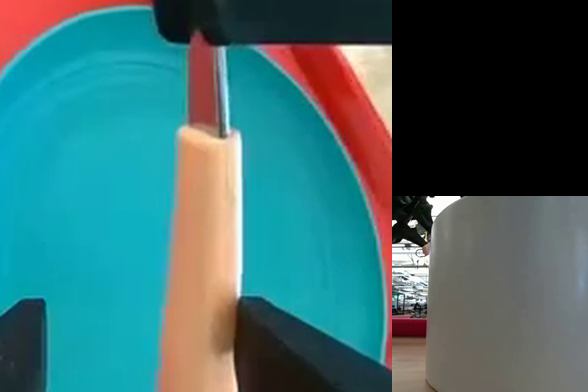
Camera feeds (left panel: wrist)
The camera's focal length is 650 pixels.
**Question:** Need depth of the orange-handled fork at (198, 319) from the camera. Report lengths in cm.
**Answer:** 10.7cm, roughly.

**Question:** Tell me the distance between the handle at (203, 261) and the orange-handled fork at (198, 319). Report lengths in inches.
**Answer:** Somewhere around 0.4in.

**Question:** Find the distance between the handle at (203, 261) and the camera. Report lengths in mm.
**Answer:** Its depth is about 106mm.

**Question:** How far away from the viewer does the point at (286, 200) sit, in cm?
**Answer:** It's roughly 37.8cm from the lens.

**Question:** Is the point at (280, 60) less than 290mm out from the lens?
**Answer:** nope

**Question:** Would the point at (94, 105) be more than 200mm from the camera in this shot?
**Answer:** yep

